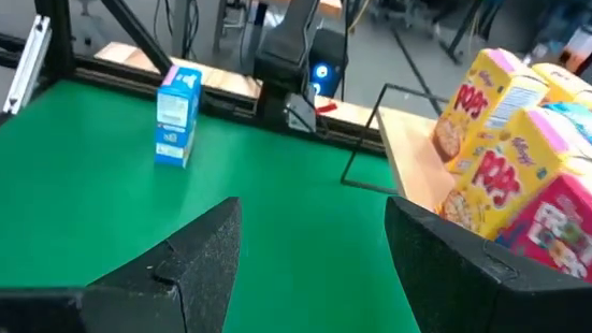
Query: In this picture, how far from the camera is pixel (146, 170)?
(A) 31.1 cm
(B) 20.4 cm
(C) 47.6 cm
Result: C
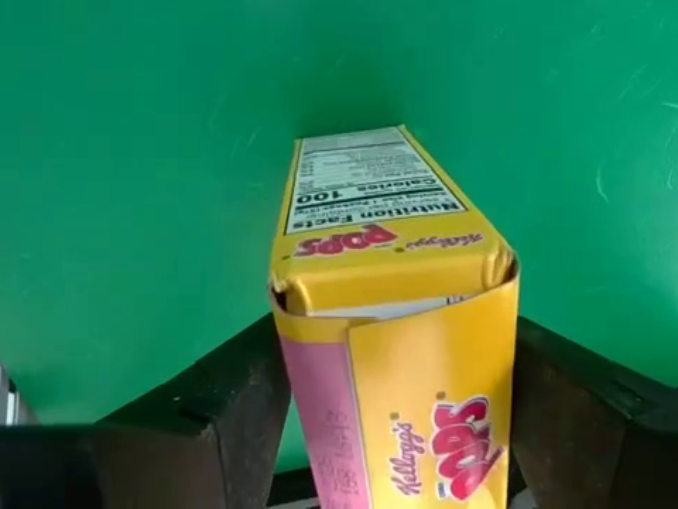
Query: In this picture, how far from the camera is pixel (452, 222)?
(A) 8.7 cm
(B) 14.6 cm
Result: A
